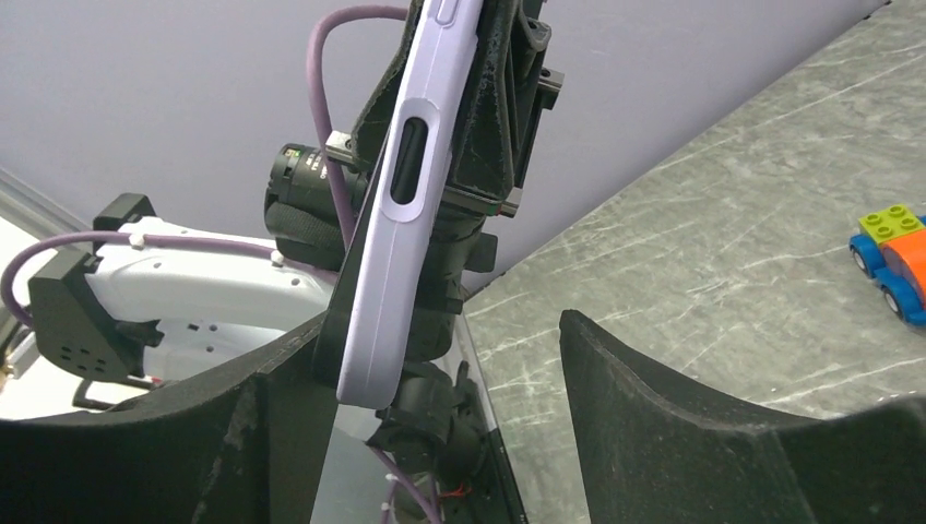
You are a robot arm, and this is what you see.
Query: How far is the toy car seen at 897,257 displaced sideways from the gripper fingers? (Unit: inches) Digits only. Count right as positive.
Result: +12.8
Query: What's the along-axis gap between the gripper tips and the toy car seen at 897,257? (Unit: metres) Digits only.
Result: 0.149
